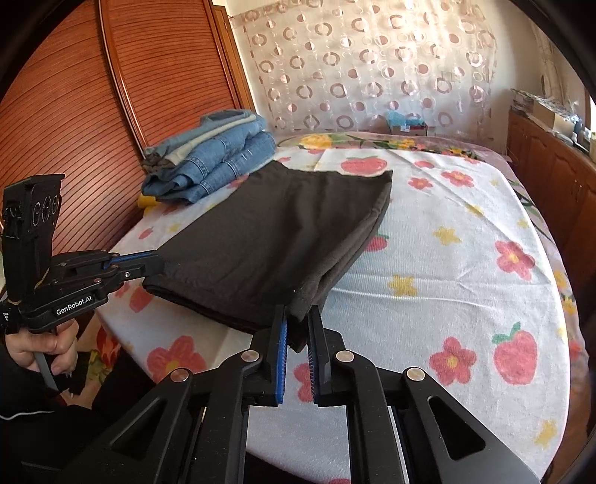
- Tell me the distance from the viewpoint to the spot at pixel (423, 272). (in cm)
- 18.8 cm
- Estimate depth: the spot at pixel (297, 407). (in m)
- 0.134 m
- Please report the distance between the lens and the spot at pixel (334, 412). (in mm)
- 127 mm
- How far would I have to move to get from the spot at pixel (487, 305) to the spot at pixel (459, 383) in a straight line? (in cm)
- 7.6 cm
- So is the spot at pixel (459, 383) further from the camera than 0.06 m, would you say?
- yes
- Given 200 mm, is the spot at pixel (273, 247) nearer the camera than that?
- no
